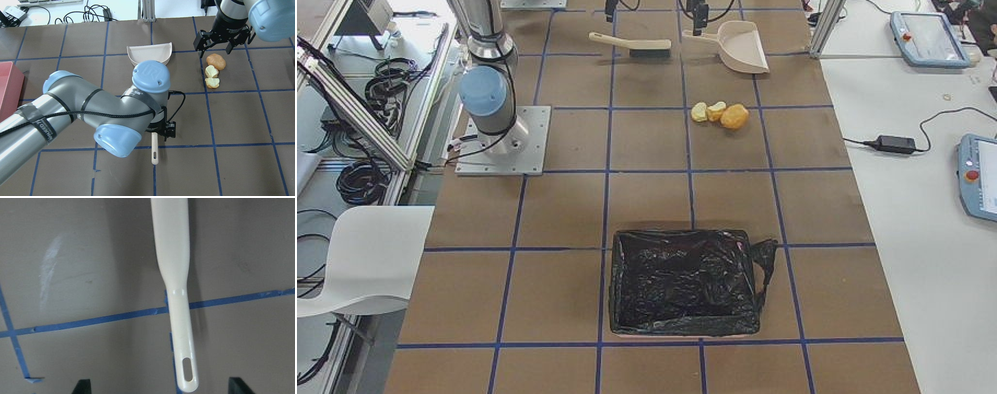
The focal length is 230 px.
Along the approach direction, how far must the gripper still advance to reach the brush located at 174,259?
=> 0.105 meters
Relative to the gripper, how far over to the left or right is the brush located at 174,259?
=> 0.025 meters to the right
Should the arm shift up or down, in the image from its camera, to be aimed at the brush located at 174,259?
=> up
